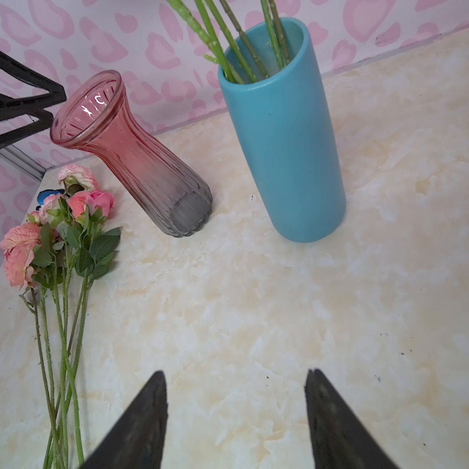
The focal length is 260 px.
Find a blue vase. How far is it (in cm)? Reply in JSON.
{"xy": [280, 114], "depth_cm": 19.0}
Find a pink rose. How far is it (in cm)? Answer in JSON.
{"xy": [100, 199], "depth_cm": 49.4}
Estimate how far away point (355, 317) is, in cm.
28.8
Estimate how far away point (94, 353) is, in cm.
41.1
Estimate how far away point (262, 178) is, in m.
0.259
